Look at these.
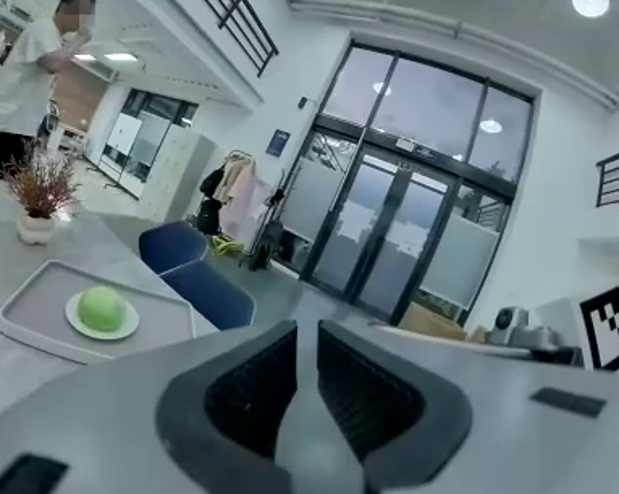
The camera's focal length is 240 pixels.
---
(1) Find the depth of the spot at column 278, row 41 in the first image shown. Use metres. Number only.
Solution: 3.7
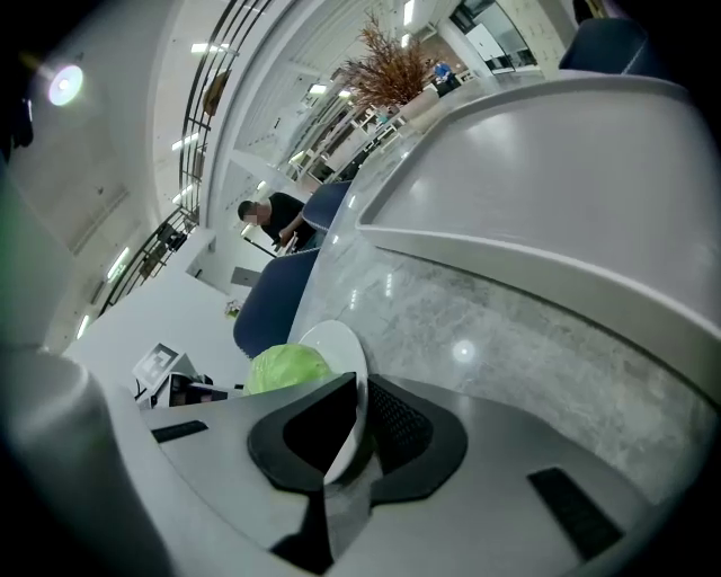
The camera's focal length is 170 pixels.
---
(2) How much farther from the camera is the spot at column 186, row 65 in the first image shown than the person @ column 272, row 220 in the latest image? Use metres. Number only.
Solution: 1.8
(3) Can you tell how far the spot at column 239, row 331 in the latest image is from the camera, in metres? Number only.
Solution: 0.3
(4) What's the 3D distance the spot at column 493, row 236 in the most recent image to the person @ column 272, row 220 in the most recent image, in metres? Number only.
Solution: 1.7
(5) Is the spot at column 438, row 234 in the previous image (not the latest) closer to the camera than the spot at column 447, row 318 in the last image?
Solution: nope
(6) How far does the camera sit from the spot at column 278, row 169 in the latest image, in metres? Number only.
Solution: 2.3
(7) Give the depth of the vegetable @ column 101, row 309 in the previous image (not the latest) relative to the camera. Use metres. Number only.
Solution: 0.4
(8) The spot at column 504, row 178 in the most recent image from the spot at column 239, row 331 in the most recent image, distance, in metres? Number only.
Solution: 0.5
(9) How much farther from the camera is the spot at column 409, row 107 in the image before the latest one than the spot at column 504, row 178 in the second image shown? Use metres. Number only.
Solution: 3.4
